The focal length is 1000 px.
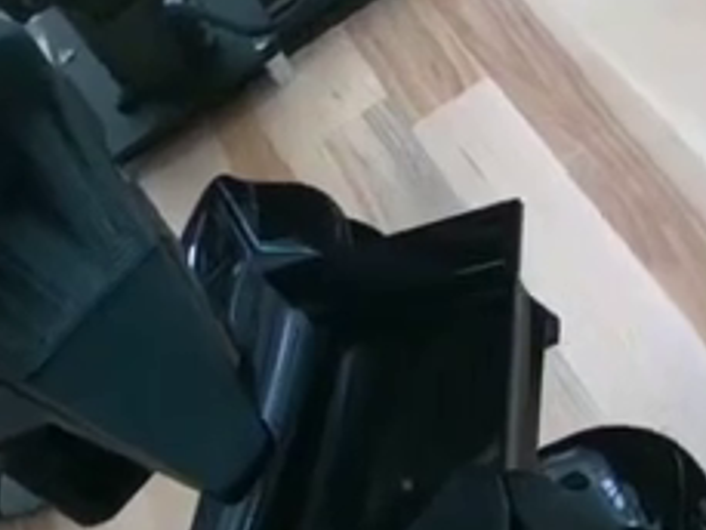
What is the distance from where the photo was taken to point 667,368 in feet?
1.122

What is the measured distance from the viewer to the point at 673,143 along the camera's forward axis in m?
0.400

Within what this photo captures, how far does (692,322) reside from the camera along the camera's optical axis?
1.143ft

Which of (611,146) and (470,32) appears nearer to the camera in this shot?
(611,146)

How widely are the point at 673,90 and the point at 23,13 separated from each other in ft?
1.006

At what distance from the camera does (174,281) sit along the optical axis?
0.168 m

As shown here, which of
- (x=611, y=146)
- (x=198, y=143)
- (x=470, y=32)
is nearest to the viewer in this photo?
(x=611, y=146)

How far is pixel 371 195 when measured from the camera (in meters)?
0.462

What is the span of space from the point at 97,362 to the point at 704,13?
1.174ft

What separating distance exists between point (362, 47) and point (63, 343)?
39.1 cm

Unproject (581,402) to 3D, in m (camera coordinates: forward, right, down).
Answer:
(0.349, 0.082, 0.049)

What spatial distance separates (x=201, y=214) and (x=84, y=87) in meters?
0.194

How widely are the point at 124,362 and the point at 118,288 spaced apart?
0.012 m

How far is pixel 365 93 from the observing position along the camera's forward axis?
0.508 metres

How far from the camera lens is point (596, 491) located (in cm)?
26.5

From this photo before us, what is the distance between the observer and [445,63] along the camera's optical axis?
0.496 metres

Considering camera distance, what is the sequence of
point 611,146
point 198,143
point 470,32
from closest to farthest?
point 611,146 → point 470,32 → point 198,143

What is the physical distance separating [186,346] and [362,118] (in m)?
0.345

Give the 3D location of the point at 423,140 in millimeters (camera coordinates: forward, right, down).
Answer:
(469, 34, -57)

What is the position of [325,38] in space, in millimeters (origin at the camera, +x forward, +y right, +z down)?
(553, -14, -122)

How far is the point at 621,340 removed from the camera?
0.356 m
